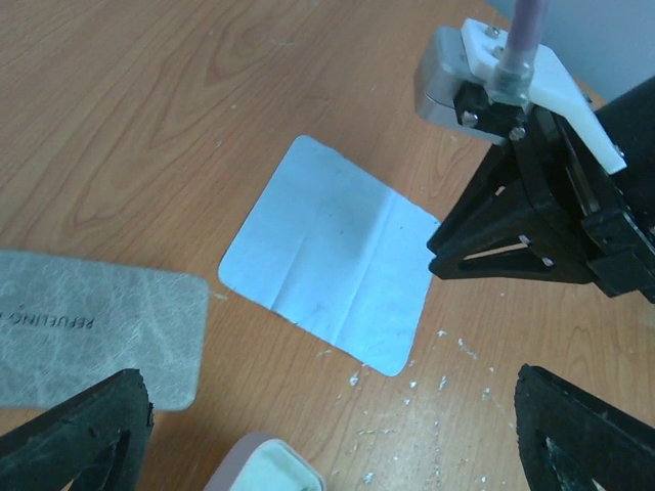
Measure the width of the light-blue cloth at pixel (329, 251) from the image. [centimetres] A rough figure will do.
14 centimetres
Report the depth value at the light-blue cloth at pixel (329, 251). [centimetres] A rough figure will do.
28 centimetres
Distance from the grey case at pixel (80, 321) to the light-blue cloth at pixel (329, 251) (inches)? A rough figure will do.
6 inches
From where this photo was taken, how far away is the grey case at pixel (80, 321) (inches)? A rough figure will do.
7 inches
